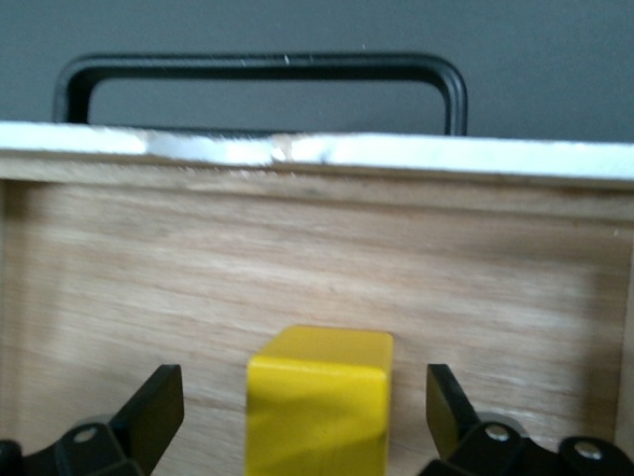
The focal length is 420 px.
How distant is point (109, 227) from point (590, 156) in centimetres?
20.0

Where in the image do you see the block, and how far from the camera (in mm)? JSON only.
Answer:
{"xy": [319, 409], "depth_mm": 137}

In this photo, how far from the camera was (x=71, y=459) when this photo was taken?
0.319 feet

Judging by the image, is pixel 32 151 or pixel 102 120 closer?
pixel 32 151

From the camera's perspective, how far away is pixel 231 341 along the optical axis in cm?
19.6

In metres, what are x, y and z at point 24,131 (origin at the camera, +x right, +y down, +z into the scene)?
(-0.096, -0.035, 0.136)

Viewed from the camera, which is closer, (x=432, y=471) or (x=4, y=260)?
(x=432, y=471)

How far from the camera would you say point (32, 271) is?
0.216 meters

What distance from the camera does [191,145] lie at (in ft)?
0.437

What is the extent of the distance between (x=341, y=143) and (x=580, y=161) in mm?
60

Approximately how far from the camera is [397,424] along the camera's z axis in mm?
184

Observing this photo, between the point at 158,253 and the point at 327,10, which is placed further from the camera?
the point at 327,10

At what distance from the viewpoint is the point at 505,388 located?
176 mm

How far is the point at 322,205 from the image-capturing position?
0.186 metres

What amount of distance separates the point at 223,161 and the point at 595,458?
12.7 cm

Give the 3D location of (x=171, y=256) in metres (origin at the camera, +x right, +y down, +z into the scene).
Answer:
(-0.069, 0.009, 0.200)

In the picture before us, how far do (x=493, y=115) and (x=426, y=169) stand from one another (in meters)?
0.193

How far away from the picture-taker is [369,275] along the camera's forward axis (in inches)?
7.22
